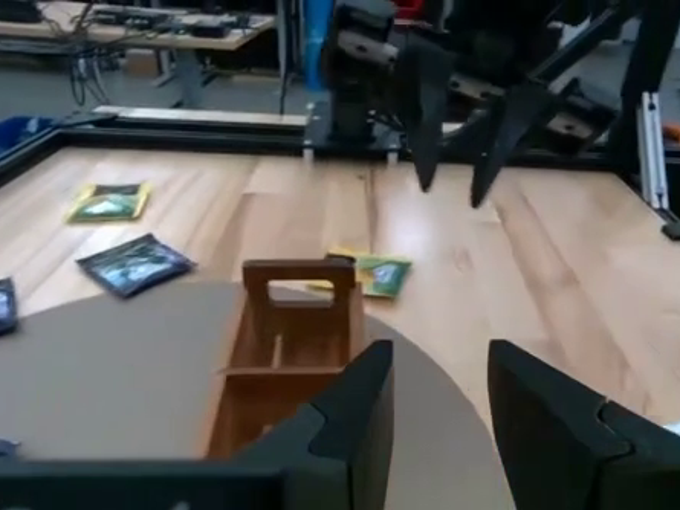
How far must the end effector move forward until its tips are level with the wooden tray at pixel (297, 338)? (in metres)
0.201 m
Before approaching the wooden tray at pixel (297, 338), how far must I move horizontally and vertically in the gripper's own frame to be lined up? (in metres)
left by 0.078 m; down by 0.095 m
